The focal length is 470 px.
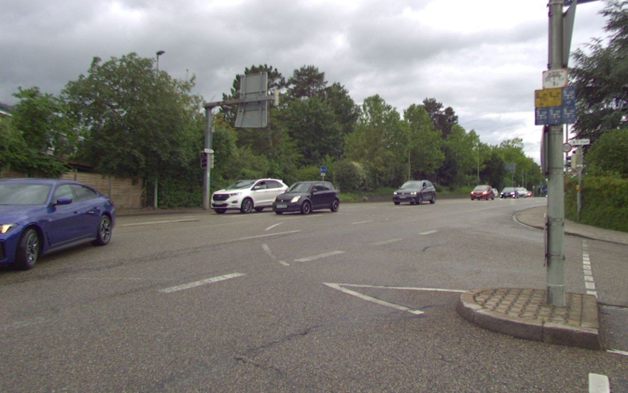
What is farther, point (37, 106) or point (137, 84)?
point (137, 84)

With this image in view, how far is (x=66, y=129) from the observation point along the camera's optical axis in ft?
76.7

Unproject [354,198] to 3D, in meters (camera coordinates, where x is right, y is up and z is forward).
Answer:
(3.73, -0.14, 42.79)

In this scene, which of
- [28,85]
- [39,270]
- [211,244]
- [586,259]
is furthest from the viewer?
[28,85]

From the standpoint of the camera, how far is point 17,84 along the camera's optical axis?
70.1 feet

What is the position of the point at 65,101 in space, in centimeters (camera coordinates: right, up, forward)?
(-1267, 475, 2511)

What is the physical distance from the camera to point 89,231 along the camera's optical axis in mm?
10681

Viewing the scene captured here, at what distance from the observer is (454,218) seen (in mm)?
18357

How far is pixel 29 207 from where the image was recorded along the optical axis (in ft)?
28.9

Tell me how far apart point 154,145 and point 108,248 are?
1662 cm

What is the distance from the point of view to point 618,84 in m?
27.2

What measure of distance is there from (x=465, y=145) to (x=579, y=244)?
215 ft

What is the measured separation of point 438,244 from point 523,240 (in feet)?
8.97

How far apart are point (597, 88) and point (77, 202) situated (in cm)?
3308

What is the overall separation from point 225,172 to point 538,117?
35.3 metres

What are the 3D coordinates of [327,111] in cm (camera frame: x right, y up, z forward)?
(213, 1258, 7165)

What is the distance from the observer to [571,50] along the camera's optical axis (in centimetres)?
491

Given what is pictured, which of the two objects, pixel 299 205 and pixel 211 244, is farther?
pixel 299 205

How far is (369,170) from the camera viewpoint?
46.4m

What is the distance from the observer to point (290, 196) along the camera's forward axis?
840 inches

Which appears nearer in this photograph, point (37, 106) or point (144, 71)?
point (37, 106)

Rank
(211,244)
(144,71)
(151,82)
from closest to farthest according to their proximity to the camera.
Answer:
(211,244), (144,71), (151,82)

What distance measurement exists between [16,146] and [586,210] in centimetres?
2334
